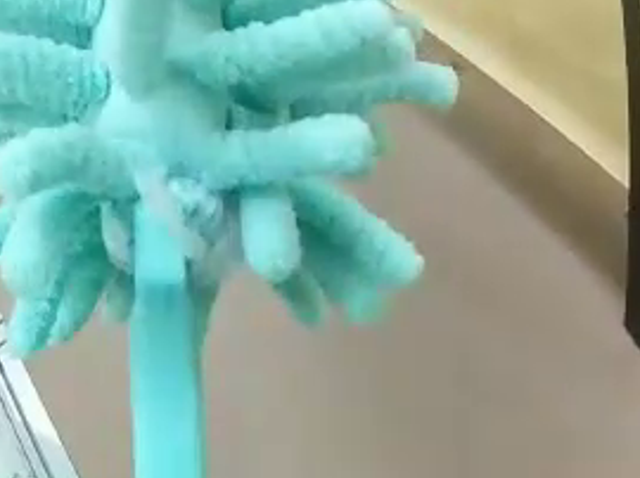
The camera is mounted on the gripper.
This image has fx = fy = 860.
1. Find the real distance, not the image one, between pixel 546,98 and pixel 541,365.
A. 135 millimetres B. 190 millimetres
B
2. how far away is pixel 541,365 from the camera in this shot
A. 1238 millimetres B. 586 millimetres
B
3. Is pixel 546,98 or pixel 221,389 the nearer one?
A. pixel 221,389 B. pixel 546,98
B
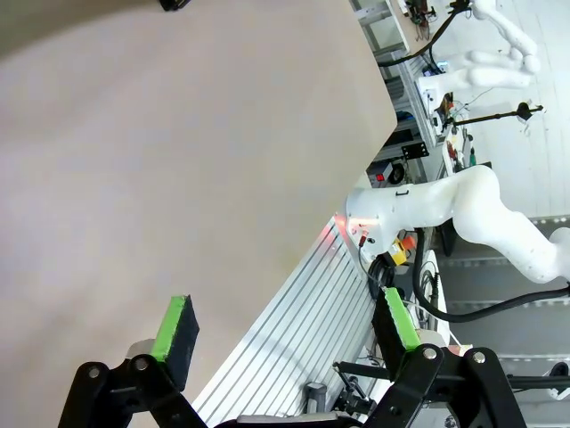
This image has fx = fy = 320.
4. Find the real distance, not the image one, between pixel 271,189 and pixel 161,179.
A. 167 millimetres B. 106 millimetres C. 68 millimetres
A
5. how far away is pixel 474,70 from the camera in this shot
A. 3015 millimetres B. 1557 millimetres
B
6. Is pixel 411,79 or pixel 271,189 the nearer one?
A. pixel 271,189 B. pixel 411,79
A
